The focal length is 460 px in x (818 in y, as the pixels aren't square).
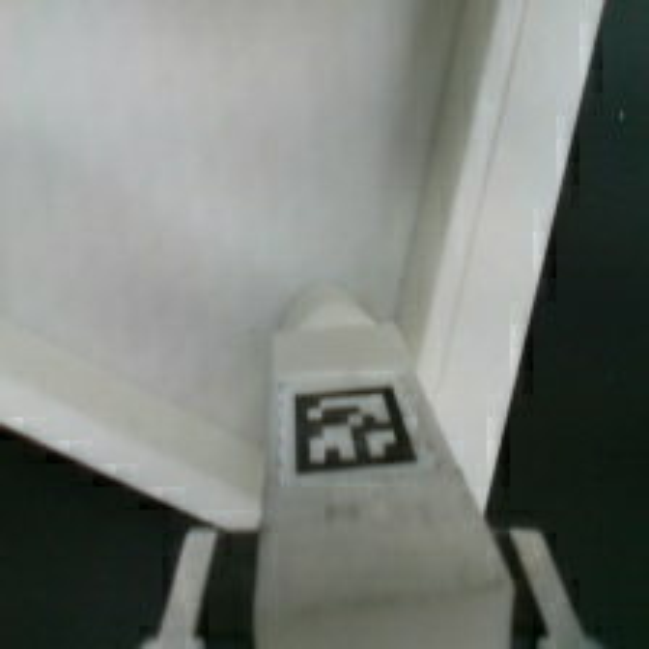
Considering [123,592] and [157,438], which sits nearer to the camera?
[157,438]

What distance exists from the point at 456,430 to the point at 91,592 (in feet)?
0.379

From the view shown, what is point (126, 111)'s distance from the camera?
130 millimetres

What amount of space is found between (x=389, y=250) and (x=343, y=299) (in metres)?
0.018

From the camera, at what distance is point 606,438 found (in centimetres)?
16.6

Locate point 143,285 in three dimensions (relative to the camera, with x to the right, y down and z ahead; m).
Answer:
(-0.055, -0.006, 0.135)

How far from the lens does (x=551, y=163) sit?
4.82 inches

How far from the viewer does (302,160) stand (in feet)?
0.455

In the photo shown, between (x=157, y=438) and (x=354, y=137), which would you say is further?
(x=354, y=137)

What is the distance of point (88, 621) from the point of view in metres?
0.145

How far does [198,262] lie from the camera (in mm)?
137

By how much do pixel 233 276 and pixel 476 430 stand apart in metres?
0.075

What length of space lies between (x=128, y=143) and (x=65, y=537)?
0.233 feet

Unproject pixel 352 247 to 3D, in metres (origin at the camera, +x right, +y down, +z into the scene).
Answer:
(0.007, -0.013, 0.144)

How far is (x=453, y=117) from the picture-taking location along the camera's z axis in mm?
134

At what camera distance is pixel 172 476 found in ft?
0.380

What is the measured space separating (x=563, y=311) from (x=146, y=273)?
0.137 metres

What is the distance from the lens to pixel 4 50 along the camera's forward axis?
123 millimetres

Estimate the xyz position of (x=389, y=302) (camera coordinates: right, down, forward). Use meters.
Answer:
(0.019, -0.003, 0.147)
